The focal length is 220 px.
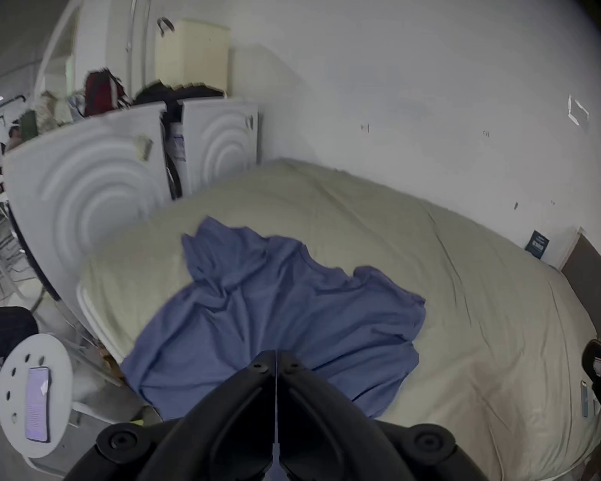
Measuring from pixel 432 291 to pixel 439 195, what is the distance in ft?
2.773

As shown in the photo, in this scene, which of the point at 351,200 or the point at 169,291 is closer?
the point at 169,291

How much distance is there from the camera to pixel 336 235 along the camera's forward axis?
1.812 ft

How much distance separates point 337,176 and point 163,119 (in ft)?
2.500

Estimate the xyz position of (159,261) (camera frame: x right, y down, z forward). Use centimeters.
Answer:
(-29.5, 4.0, 39.1)

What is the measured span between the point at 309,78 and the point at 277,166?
59.9cm

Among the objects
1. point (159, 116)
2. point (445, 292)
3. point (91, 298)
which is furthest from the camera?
point (159, 116)

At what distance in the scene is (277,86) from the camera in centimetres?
109.1

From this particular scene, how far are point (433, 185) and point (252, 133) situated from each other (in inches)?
40.48

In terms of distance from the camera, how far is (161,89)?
0.637 metres

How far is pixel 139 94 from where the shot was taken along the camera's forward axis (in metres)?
0.660

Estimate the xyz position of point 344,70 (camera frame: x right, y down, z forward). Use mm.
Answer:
(253, -896, 923)

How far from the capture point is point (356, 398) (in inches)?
9.08

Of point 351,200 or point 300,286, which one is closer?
point 300,286

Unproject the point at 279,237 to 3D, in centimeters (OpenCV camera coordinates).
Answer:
(-4.6, -0.7, 47.9)

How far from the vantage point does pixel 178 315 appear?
29.1 cm

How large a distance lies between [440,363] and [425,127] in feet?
3.522

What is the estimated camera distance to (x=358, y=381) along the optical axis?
245 mm

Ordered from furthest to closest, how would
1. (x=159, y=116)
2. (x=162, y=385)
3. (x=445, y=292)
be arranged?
(x=159, y=116) → (x=445, y=292) → (x=162, y=385)

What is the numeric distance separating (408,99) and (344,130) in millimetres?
391

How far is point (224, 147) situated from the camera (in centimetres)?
94.8

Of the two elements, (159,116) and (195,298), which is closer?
(195,298)

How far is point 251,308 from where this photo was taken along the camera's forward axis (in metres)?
0.335
